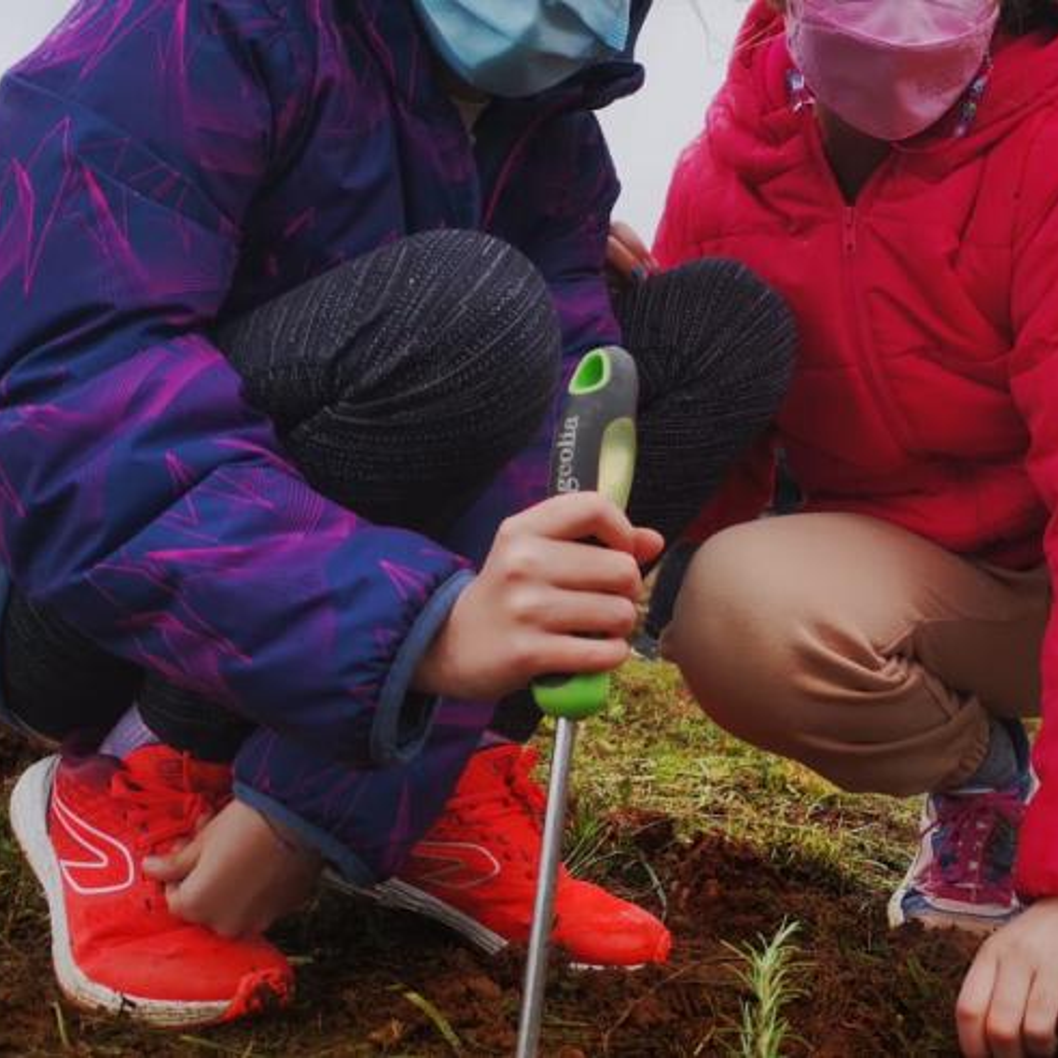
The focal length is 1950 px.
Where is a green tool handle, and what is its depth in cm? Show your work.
Pixel: (591, 470)
Opposite edges: (569, 716), (613, 345)
Span in pixels = √((613 - 569)² + (716 - 345)²) = 374 px
True span ≈ 13.0 cm
Depth = focal length × true span / span in pixels = 1950 × 13.0 / 374 = 67.8 cm
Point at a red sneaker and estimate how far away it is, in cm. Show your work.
Pixel: (505, 873)
Opposite edges: (434, 824), (664, 962)
Span in pixels = √((664 - 434)² + (962 - 824)²) = 268 px
True span ≈ 11.9 cm
Depth = focal length × true span / span in pixels = 1950 × 11.9 / 268 = 86.6 cm
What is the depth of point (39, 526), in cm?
66.6
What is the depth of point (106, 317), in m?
0.68
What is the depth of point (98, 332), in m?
0.68
